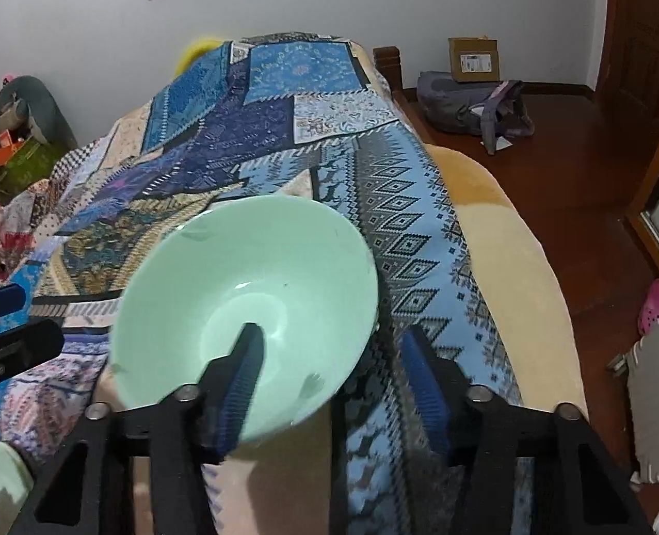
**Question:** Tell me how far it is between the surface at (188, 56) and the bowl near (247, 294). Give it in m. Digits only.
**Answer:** 1.398

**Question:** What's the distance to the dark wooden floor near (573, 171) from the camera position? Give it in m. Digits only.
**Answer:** 0.987

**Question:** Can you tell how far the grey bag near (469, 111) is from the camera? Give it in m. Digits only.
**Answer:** 1.041

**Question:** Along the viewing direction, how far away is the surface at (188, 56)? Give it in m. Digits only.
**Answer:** 1.071

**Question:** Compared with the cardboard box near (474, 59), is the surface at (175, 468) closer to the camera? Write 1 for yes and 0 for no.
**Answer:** 1

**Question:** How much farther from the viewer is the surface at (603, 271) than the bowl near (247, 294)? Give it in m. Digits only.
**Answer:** 0.528

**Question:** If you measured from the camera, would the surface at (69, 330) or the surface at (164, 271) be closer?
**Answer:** surface at (164, 271)

